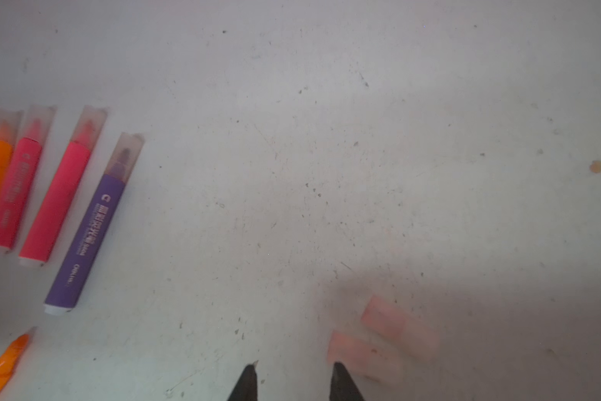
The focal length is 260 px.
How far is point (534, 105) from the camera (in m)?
0.170
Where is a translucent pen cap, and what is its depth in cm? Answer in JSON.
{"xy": [126, 153], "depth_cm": 21.7}
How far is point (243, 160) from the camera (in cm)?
20.1
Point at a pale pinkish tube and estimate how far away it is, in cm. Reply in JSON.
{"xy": [393, 323], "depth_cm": 14.7}
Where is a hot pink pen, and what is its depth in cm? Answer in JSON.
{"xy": [36, 251], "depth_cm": 20.0}
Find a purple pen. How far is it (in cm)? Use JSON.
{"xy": [62, 299], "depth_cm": 18.1}
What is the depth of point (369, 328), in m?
0.148
